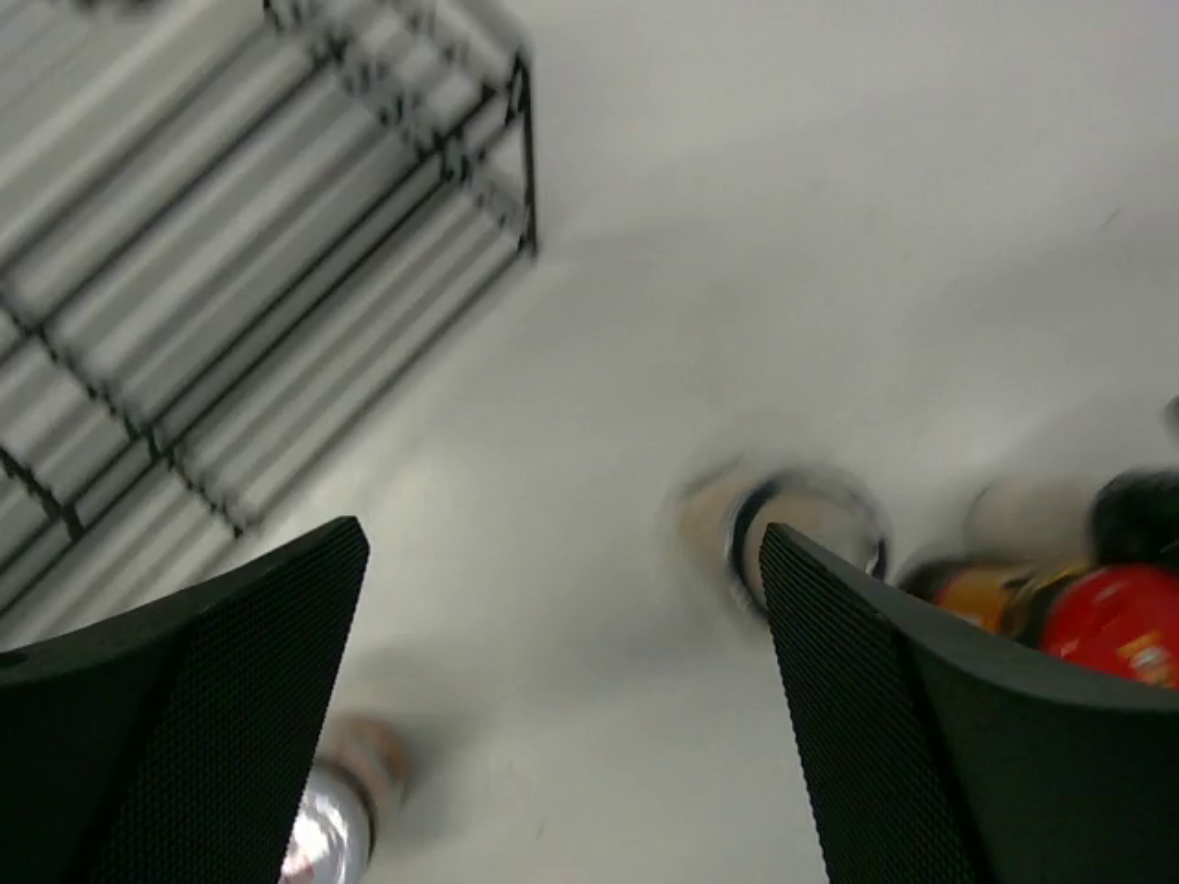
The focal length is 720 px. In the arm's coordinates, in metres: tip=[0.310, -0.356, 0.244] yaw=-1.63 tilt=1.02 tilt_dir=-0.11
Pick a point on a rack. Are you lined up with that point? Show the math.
Rack: at (240, 262)
Spot straight below the gripper: (536, 541)
Error right in the picture ≈ -0.157 m
Error up in the picture ≈ 0.140 m
Picture right, in the arm's axes = (cos(yaw), sin(yaw)) = (cos(-1.63), sin(-1.63)) = (-0.059, -0.998)
Picture up, in the arm's axes = (-sin(yaw), cos(yaw)) = (0.998, -0.059)
Move = error right · picture right + error up · picture up = -0.157 · (-0.059, -0.998) + 0.140 · (0.998, -0.059) = (0.149, 0.148) m
Target = tip + move = (0.310, -0.356) + (0.149, 0.148) = (0.459, -0.208) m
Distance to move = √(0.149² + 0.148²) = 0.210 m
Lined up (within 0.02 m)? 0.210 ≥ 0.02, so no
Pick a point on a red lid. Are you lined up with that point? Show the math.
Red lid: at (1115, 621)
Spot straight below the gripper: (536, 541)
Error right in the picture ≈ 0.196 m
Error up in the picture ≈ -0.026 m
Picture right, in the arm's axes = (cos(yaw), sin(yaw)) = (cos(-1.63), sin(-1.63)) = (-0.059, -0.998)
Picture up, in the arm's axes = (-sin(yaw), cos(yaw)) = (0.998, -0.059)
Move = error right · picture right + error up · picture up = 0.196 · (-0.059, -0.998) + (-0.026) · (0.998, -0.059) = (-0.038, -0.194) m
Target = tip + move = (0.310, -0.356) + (-0.038, -0.194) = (0.272, -0.550) m
Distance to move = √((-0.038)² + (-0.194)²) = 0.198 m
Lined up (within 0.02 m)? 0.198 ≥ 0.02, so no
